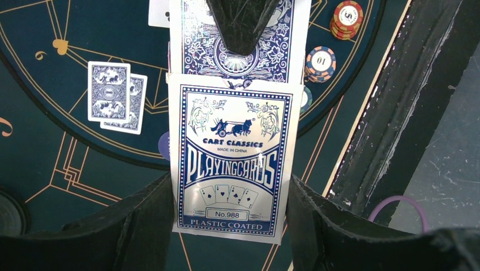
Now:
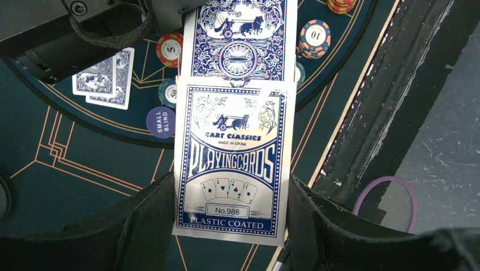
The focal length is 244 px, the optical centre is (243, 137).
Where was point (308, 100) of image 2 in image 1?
[315, 122]
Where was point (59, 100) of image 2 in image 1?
[74, 126]
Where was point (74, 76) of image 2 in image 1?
[89, 103]
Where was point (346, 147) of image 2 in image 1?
[354, 167]
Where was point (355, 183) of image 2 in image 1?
[365, 203]
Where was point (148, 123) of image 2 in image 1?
[160, 147]
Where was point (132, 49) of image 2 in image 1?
[145, 77]
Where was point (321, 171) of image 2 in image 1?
[330, 191]
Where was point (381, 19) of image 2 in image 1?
[383, 44]
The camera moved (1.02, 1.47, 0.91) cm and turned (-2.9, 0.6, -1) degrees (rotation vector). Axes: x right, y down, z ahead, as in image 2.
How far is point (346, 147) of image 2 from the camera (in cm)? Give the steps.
Match in image 1: (354, 167)
Lens distortion: small
With the camera's turn undone = (354, 167) rotated by (2.9, -0.6, 1) degrees = (350, 156)
Disparity in y = 156 - 147 = 9 px, too small to triangulate
Depth by eye ~ 37.4 cm
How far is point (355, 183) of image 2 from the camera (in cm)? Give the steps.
Match in image 1: (365, 203)
Lens distortion: small
With the camera's turn undone = (365, 203) rotated by (2.9, -0.6, 1) degrees = (359, 192)
Disparity in y = 192 - 183 = 9 px, too small to triangulate
Depth by eye ~ 38.2 cm
